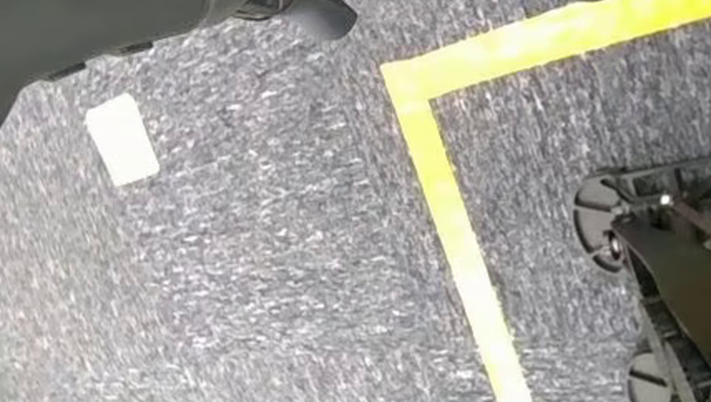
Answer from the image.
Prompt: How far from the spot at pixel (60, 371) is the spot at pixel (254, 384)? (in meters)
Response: 0.360 meters

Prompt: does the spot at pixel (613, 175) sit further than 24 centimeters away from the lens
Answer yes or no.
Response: Yes

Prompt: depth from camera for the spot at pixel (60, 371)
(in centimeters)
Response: 106.8 centimeters

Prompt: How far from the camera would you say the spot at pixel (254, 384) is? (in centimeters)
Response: 86.5 centimeters

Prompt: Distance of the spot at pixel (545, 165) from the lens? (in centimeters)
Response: 59.1 centimeters

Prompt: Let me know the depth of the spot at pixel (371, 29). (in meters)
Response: 0.644 meters

